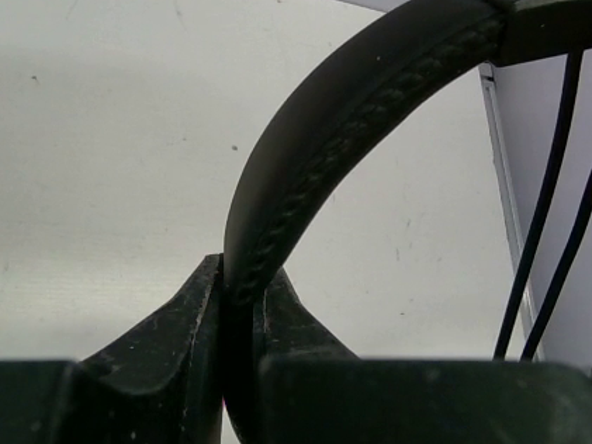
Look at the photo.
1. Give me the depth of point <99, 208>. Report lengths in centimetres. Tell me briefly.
50.6 cm.
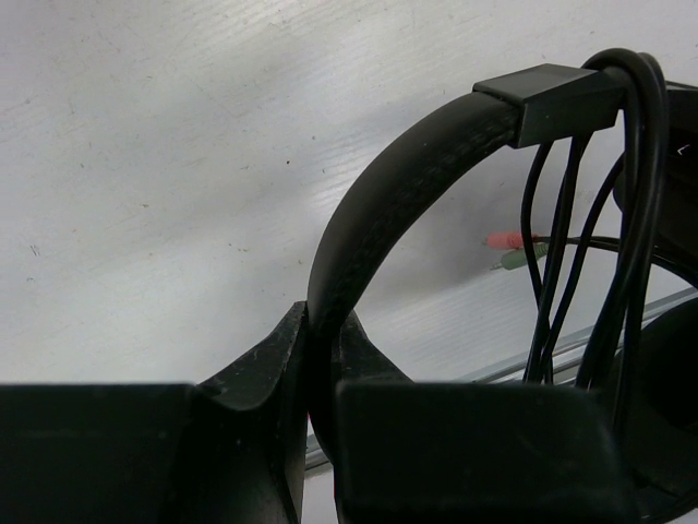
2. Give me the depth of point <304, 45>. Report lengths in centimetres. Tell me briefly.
20.1 cm.
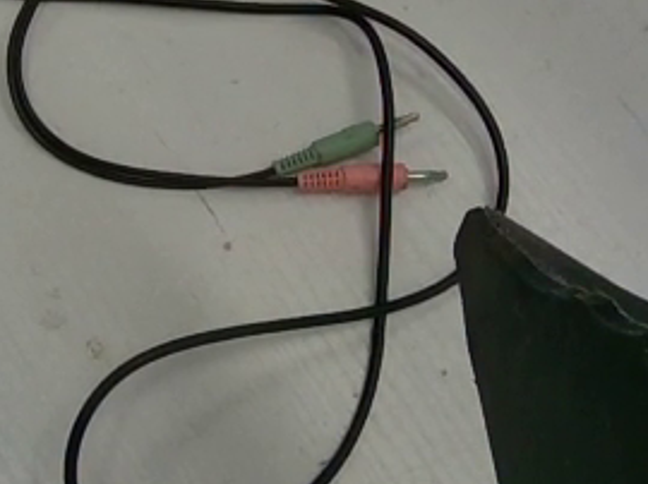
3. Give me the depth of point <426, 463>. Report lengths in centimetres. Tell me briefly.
27.7 cm.
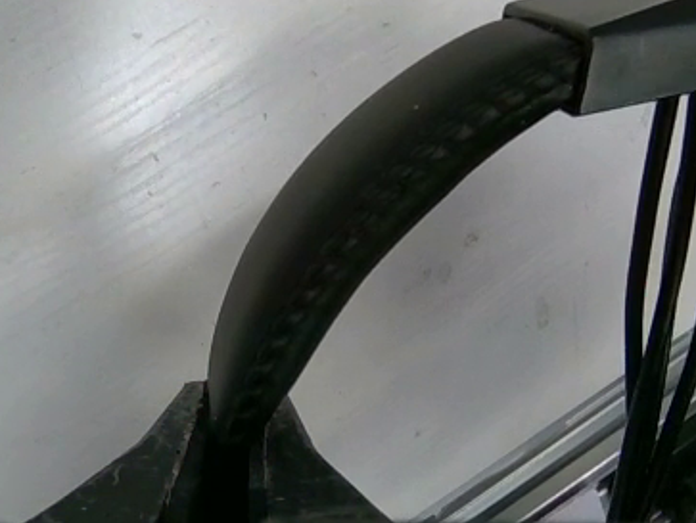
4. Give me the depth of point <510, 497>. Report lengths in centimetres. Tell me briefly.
33.9 cm.
